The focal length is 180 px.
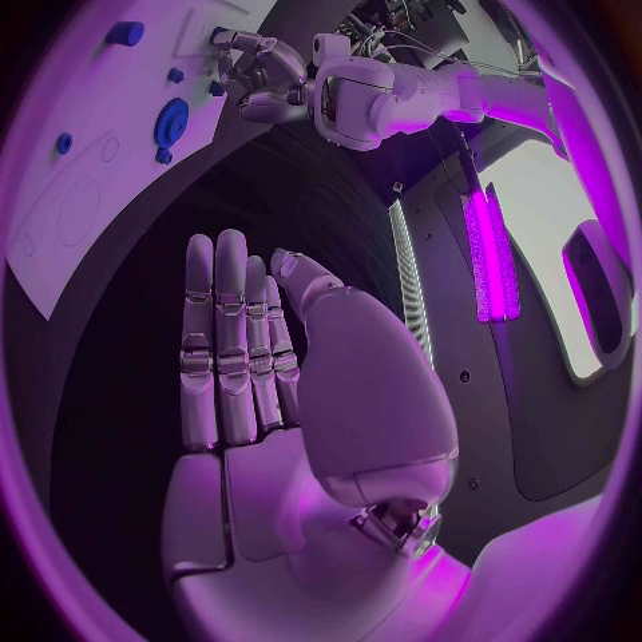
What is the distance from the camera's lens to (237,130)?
1.142 ft

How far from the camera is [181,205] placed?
28.9cm
